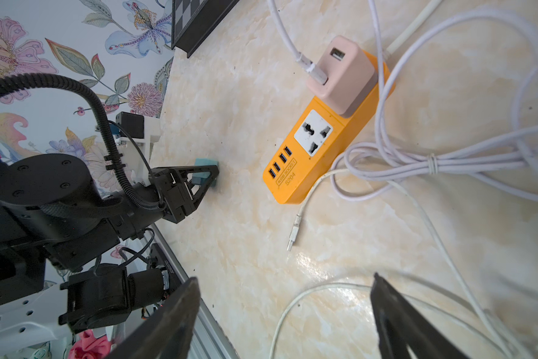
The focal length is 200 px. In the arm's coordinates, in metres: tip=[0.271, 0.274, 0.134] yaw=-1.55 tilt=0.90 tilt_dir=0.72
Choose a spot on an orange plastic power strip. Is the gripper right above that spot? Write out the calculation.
Orange plastic power strip: pixel (323, 131)
Going straight down, the gripper lands at: (369, 254)
Offset right in the image ≈ -0.028 m
Offset up in the image ≈ 0.109 m
Image right, in the arm's axes = (cos(yaw), sin(yaw)) = (cos(-1.55), sin(-1.55)) = (0.021, -1.000)
Image up, in the arm's axes = (-sin(yaw), cos(yaw)) = (1.000, 0.021)
Move = offset right × image right + offset up × image up = -0.028 × (0.021, -1.000) + 0.109 × (1.000, 0.021) = (0.108, 0.030) m
New position = tip + move = (0.271, 0.274) + (0.108, 0.030) = (0.379, 0.304) m
Length of the move = √(0.108² + 0.030²) = 0.112 m
Lined up (within 0.02 m)? 0.112 ≥ 0.02, so no
